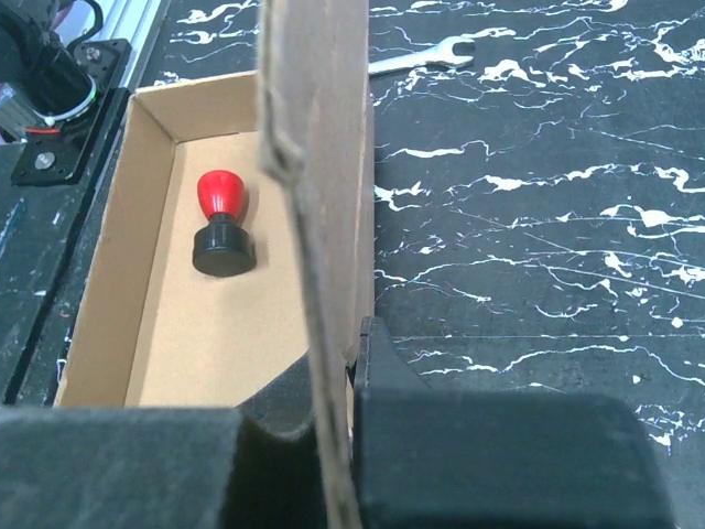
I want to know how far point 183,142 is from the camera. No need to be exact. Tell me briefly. Maybe 423 mm.
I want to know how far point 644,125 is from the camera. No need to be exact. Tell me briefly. Maybe 368 mm.
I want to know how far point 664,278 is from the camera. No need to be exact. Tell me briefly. Maybe 309 mm.
